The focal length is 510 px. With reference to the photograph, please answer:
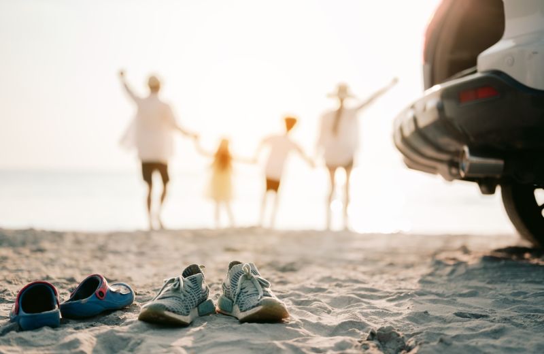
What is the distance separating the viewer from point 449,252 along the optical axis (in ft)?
17.7

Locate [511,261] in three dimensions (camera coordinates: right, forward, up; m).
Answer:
(2.08, 4.39, -0.73)

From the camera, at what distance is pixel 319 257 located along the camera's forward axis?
204 inches

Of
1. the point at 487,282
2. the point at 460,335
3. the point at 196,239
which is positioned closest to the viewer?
the point at 460,335

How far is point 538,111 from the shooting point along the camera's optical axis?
2.86 metres

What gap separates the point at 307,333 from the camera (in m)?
2.41

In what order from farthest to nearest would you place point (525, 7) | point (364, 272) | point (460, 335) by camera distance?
point (364, 272)
point (525, 7)
point (460, 335)

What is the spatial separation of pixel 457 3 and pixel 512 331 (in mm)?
2484

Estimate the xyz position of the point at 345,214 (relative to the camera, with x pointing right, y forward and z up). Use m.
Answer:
(1.13, 7.86, -0.58)

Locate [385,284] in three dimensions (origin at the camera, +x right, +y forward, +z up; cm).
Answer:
(82, 366, -78)

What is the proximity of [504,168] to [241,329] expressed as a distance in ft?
7.16

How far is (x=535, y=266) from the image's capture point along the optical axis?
413 cm

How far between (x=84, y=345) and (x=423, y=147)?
2.74 m

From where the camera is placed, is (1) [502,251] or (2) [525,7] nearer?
(2) [525,7]

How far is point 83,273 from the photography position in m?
4.00

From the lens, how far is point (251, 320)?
2.54 metres

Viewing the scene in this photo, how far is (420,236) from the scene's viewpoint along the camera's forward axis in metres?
7.01

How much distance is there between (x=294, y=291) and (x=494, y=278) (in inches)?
59.2

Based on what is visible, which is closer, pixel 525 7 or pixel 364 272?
pixel 525 7

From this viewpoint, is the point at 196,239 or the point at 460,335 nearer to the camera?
the point at 460,335

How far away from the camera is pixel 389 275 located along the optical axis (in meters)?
4.12

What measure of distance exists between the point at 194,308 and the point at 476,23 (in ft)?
10.2

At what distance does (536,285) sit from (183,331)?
2.44 meters
